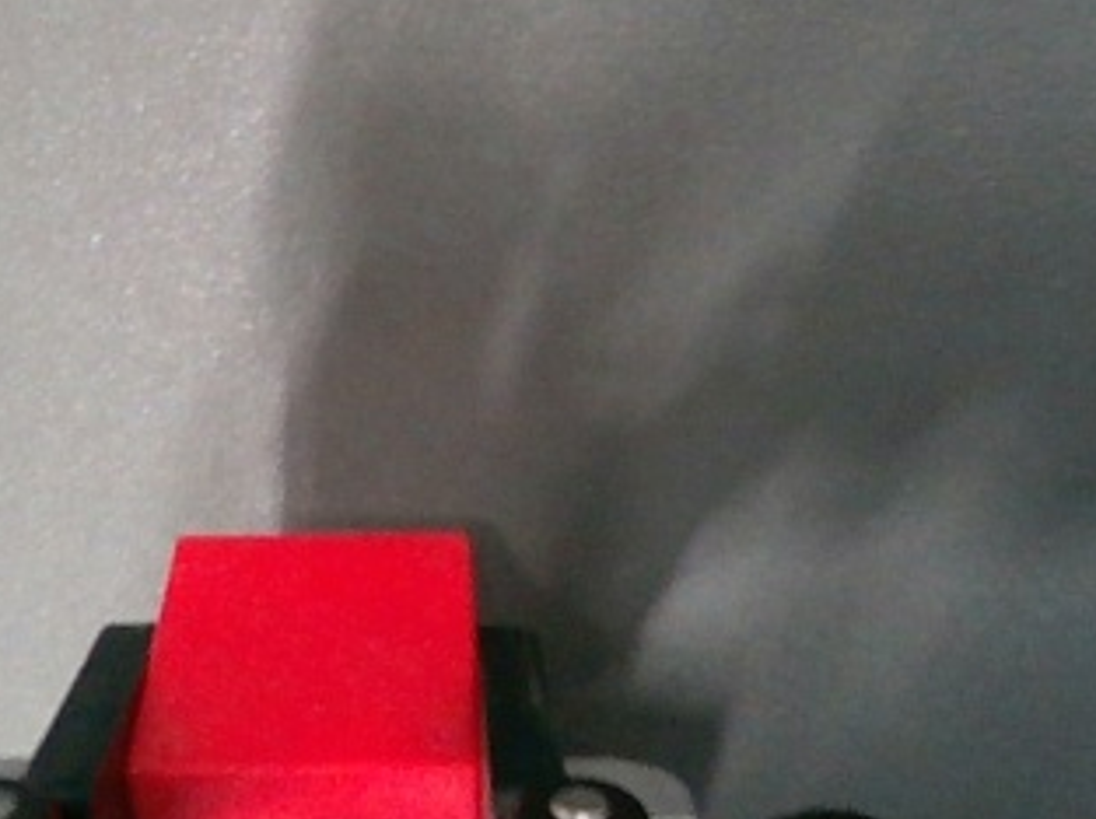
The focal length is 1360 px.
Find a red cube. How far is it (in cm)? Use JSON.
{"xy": [309, 792], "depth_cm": 12.9}
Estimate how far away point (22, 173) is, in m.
0.166
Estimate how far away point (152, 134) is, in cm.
16.0
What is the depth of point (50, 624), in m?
0.192
